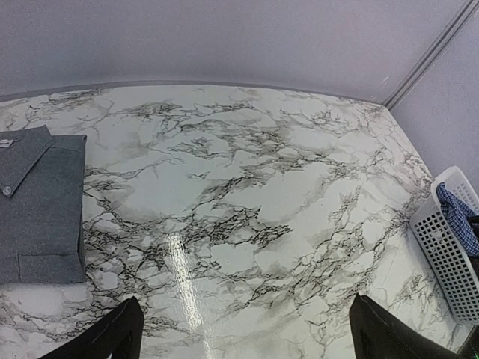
Along the gripper's forward direction, how far do the fingertips have left to the grey shirt at (41, 203)? Use mm. A rough figure will do. Digits only.
143
Is the grey shirt at (41, 203) leftwards compared to the claw? True or false?
true
